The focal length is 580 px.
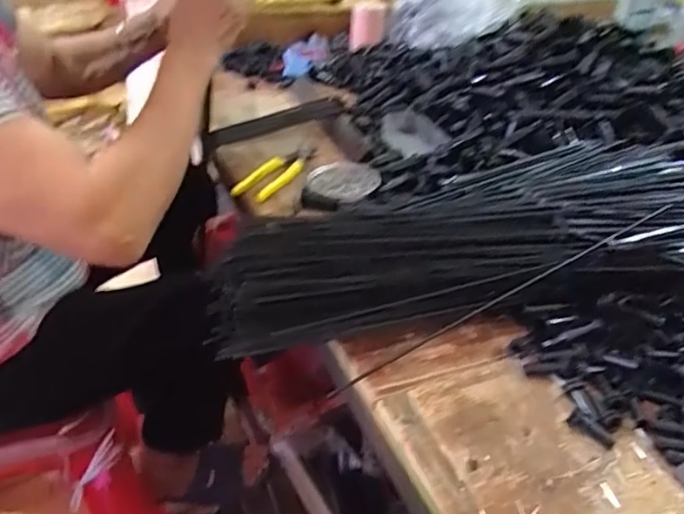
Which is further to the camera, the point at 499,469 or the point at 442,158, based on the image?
the point at 442,158

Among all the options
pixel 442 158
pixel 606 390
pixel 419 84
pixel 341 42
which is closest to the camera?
pixel 606 390

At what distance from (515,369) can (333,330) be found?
163mm

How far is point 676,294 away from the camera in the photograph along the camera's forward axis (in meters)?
0.538

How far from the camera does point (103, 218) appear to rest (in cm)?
53.6

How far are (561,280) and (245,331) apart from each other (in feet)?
0.957

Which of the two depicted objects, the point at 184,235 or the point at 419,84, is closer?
the point at 419,84

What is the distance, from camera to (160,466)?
976 millimetres

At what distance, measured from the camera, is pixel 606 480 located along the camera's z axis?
16.67 inches

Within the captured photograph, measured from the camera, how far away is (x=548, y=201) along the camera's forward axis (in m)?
0.586

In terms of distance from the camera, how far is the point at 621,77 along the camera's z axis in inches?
32.62

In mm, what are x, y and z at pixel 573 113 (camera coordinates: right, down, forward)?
(321, -198, 804)

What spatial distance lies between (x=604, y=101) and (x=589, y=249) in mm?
380

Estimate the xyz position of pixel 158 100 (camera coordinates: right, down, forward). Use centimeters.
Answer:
(-18.7, -16.0, 59.3)

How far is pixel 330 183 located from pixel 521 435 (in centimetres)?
40.6

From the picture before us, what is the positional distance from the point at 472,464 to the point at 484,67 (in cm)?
63.6

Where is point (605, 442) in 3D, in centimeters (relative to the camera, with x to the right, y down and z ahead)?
(20.3, 14.3, 44.8)

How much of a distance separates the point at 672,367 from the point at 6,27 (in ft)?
2.842

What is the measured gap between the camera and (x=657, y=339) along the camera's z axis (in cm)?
51.6

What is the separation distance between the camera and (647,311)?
0.540 meters

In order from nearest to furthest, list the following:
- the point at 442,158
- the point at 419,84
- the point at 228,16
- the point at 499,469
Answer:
the point at 499,469
the point at 228,16
the point at 442,158
the point at 419,84

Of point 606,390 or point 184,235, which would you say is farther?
point 184,235

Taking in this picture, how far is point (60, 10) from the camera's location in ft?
6.312
